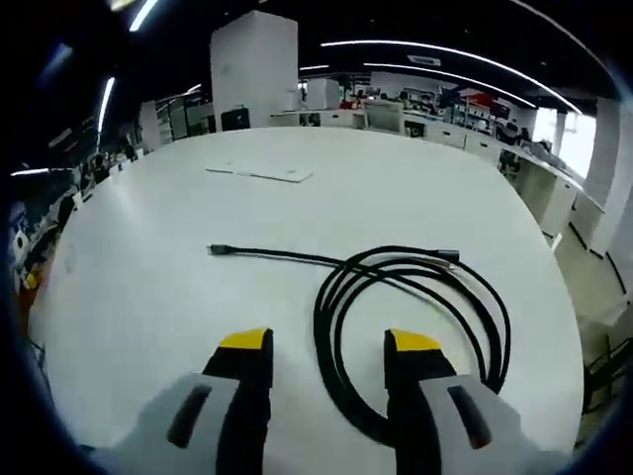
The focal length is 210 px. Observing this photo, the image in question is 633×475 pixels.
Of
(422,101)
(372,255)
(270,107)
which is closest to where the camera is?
(372,255)

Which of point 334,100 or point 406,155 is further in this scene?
point 334,100

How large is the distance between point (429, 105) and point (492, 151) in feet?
12.953

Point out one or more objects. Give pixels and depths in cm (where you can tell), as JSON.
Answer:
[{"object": "cable", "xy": [416, 287]}, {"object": "table", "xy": [148, 247], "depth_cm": 21.9}]

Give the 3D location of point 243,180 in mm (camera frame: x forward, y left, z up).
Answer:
(377, 166, 121)

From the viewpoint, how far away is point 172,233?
0.245 meters

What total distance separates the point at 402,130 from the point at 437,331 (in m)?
1.900

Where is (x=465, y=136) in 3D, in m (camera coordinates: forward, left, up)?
(1.545, -1.367, 1.050)

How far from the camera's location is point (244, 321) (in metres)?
0.148

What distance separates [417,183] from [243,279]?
1.089 feet

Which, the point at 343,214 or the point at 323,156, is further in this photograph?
the point at 323,156

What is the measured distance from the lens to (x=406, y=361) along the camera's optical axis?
72mm

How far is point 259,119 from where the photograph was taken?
2617 millimetres

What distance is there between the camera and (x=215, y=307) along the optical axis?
156 millimetres

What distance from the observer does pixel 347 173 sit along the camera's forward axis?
0.383m

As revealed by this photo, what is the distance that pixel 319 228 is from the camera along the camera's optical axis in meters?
0.244

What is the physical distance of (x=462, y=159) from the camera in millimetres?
551

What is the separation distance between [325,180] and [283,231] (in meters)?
0.156
